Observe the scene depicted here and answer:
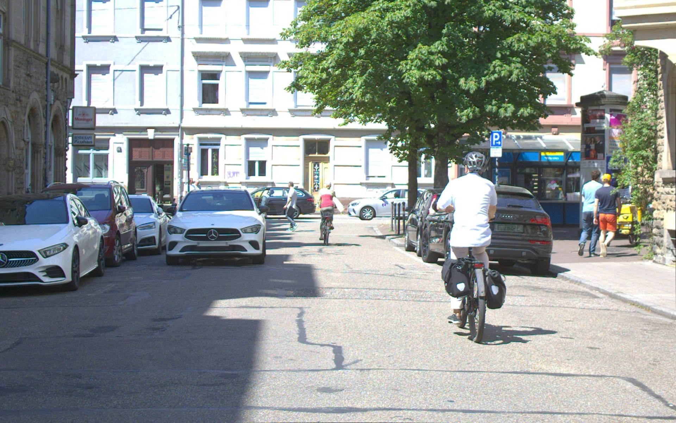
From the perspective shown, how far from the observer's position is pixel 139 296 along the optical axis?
16.1 meters

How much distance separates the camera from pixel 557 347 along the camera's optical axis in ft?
37.4

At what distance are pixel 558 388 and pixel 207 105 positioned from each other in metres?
52.1

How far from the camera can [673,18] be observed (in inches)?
836

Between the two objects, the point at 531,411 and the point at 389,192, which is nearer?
the point at 531,411

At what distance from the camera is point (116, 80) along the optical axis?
60373 millimetres

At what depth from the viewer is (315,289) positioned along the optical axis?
16832 mm

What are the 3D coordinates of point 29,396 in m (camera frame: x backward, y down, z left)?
(-8.69, 1.35, 2.21)

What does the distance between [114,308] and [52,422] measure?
681 cm

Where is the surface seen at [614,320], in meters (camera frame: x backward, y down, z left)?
(-14.15, 1.32, -3.27)

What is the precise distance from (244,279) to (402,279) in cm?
243

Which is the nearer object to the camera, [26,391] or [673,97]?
[26,391]

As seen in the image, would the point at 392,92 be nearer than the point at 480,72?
No

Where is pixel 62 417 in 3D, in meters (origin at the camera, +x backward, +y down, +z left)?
(-7.81, 1.35, 1.77)

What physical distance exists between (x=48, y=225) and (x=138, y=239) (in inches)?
244

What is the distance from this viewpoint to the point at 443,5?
31596 mm

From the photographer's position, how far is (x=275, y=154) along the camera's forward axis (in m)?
60.7

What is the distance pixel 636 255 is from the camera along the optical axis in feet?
82.4

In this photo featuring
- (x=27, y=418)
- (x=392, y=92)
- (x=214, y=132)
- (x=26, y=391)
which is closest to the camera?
(x=27, y=418)

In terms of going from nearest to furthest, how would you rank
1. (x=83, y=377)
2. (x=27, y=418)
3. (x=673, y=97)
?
1. (x=27, y=418)
2. (x=83, y=377)
3. (x=673, y=97)

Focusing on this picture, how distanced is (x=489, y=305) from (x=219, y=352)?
8.57ft

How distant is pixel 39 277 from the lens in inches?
661

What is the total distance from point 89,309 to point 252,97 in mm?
46448
